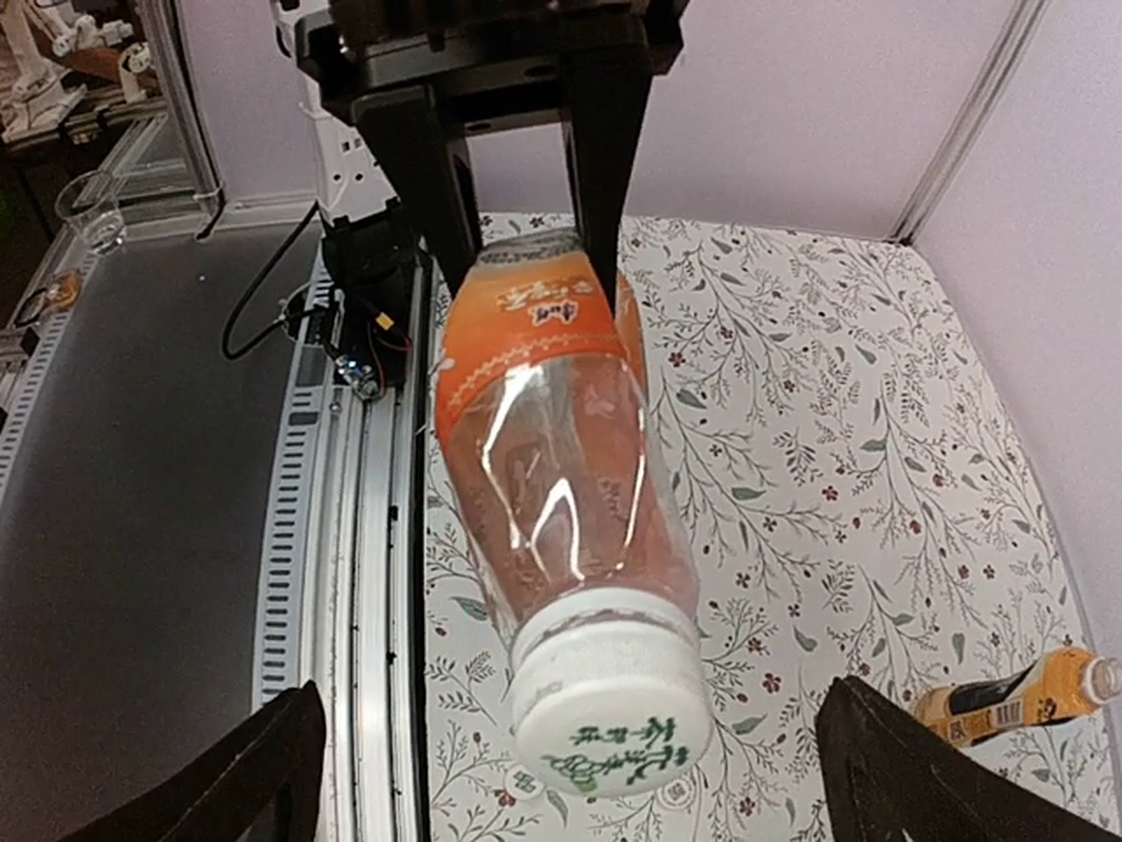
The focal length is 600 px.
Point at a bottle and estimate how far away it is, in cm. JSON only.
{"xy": [579, 544], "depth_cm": 9.6}
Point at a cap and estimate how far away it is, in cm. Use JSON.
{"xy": [609, 693], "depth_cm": 7.1}
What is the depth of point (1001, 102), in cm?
58.1
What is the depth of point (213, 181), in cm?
63.2
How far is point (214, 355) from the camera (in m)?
0.550
